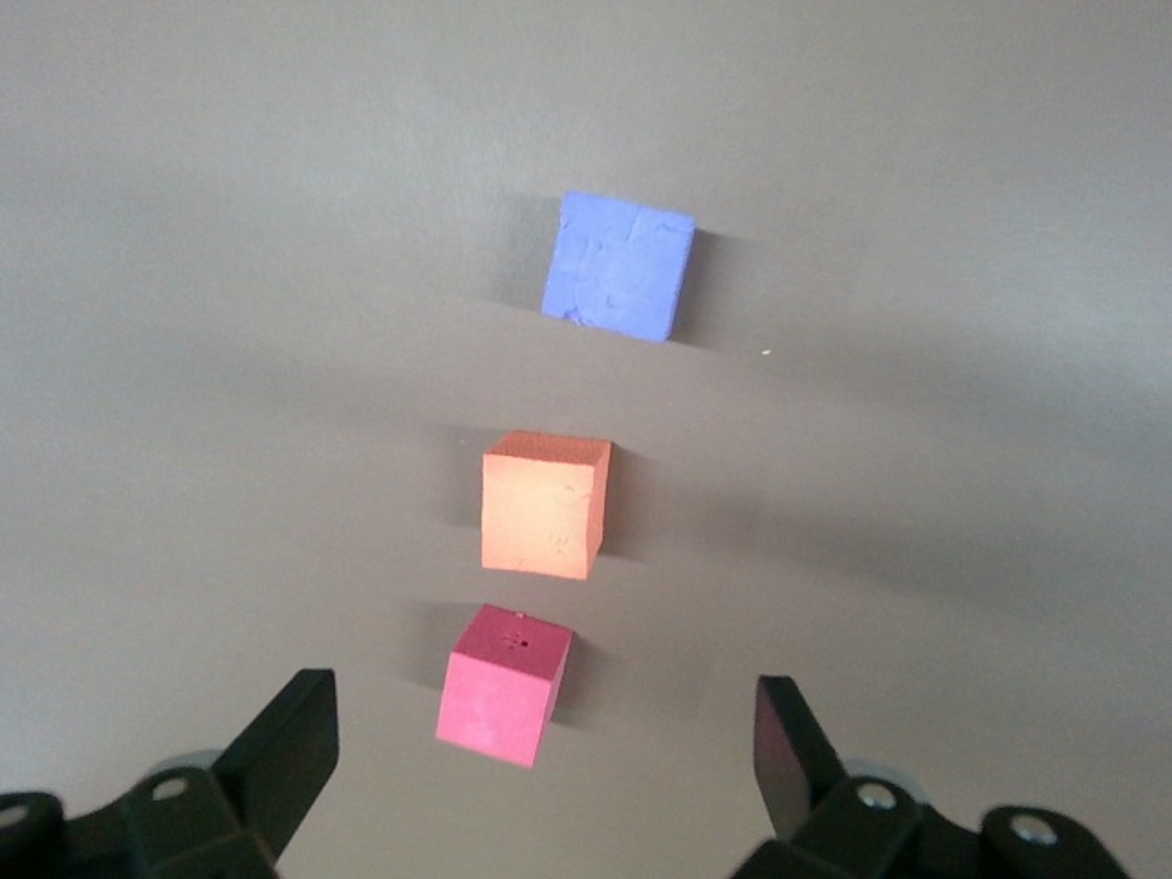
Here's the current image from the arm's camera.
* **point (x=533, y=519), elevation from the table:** 5.8 centimetres
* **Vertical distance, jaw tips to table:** 25.5 centimetres
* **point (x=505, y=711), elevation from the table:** 5.8 centimetres
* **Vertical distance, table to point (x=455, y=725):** 5.7 centimetres
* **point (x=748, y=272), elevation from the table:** 0.0 centimetres
